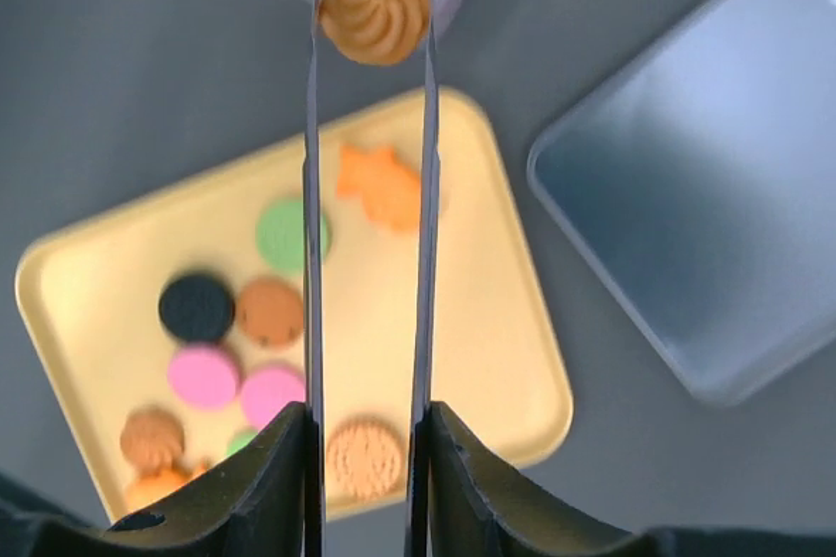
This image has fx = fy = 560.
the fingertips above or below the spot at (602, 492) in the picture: Above.
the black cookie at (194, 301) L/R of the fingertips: Left.
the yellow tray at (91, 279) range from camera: 0.349 meters.
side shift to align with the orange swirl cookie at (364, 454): Left by 0.007 meters.
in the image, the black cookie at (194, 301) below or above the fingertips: Above.
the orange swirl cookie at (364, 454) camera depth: 0.340 meters.
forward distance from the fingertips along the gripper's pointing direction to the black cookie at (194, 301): 0.150 meters.
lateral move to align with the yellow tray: Left by 0.180 meters.
